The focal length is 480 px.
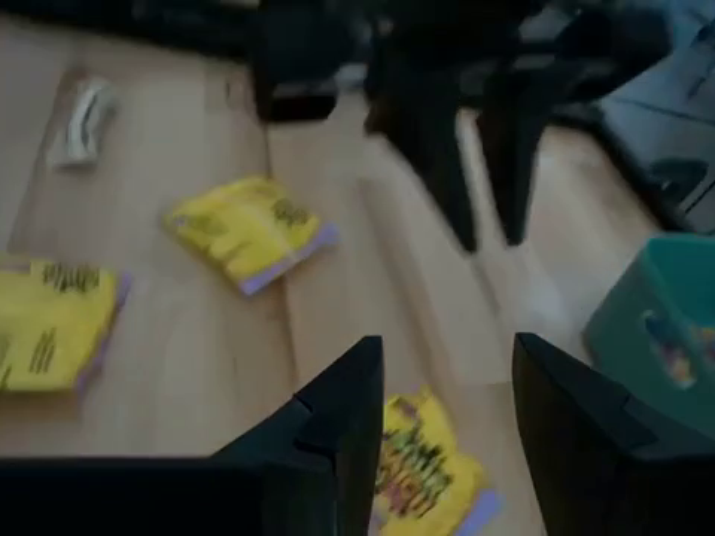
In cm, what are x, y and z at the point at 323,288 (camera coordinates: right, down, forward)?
(-2.0, 1.2, 29.6)

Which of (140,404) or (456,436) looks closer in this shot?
(140,404)

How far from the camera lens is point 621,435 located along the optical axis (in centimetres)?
5.9

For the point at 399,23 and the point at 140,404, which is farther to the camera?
the point at 140,404

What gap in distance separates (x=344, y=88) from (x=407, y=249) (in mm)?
155

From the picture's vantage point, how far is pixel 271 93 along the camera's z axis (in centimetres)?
19.1

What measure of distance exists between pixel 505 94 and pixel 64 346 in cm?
22.0

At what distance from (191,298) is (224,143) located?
13.8 cm

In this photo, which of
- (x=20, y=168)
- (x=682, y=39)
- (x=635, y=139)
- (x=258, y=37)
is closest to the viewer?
(x=258, y=37)

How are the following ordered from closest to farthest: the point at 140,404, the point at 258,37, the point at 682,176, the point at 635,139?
the point at 258,37, the point at 140,404, the point at 682,176, the point at 635,139

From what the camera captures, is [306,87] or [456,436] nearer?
[306,87]

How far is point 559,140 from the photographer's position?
0.523m

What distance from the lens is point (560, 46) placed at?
0.210 meters

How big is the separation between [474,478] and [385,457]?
5.0 cm

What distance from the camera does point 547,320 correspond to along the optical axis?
1.099 feet

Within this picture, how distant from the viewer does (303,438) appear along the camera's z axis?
0.063 metres

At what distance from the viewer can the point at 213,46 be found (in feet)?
1.359

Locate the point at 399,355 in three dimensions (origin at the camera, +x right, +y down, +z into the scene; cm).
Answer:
(2.5, 5.1, 28.1)

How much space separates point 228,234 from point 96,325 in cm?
8.7

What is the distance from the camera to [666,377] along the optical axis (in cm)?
25.9

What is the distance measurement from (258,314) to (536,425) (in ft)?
0.674

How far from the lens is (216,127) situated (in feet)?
1.192

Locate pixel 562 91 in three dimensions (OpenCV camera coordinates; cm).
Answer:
(9.0, -7.8, 20.7)
